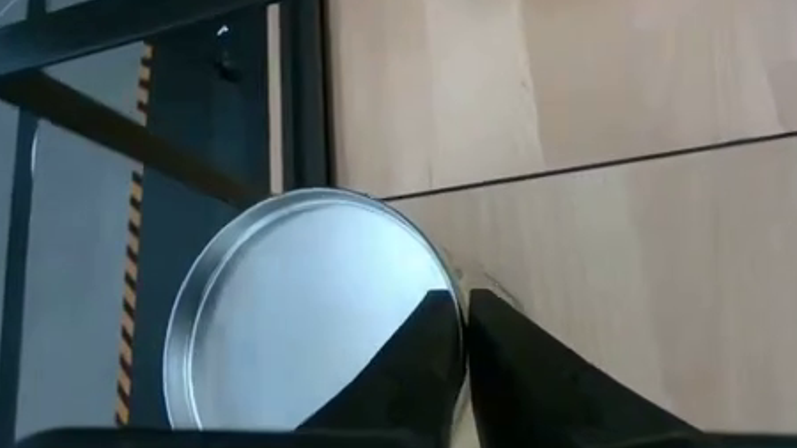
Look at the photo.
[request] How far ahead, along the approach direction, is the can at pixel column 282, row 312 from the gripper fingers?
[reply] 0.7cm
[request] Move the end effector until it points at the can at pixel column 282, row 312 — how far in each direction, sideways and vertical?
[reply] 3.5cm to the left and 0.4cm down
